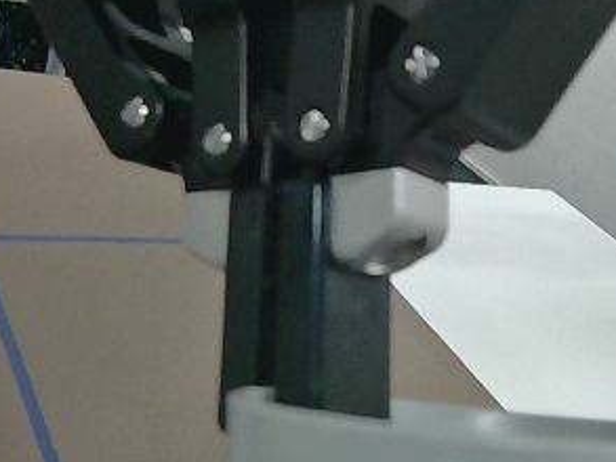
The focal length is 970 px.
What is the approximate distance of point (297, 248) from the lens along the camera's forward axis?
0.526 feet

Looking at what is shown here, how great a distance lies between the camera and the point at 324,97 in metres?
0.16

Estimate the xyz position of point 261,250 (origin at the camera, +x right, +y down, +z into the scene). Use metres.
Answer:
(-0.008, 0.003, 0.164)

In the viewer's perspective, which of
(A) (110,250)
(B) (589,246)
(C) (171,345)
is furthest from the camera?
(B) (589,246)

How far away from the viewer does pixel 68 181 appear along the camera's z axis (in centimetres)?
100.3

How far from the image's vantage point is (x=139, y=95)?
0.595ft

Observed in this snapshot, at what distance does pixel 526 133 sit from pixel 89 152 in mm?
963

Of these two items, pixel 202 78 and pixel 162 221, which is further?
pixel 162 221

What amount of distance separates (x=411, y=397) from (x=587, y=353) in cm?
47.5

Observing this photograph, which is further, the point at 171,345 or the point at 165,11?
the point at 171,345

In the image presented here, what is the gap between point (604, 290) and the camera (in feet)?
4.64

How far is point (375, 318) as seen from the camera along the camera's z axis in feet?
0.54

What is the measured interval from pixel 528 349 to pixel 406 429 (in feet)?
3.60

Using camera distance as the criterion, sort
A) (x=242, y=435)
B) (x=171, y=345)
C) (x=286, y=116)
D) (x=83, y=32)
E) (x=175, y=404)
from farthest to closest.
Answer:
1. (x=171, y=345)
2. (x=175, y=404)
3. (x=83, y=32)
4. (x=286, y=116)
5. (x=242, y=435)

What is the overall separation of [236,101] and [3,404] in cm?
56.9

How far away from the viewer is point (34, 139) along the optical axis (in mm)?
1064

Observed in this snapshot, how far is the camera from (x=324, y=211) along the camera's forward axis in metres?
0.16

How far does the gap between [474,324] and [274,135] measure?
1066mm

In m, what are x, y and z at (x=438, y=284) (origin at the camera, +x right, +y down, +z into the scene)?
(0.171, 0.071, 1.269)

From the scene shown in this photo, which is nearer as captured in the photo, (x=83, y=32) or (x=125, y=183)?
(x=83, y=32)

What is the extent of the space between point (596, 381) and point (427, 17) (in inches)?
42.91

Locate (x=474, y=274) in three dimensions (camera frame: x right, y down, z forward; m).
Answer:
(0.230, 0.060, 1.334)

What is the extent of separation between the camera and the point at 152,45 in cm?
19.0
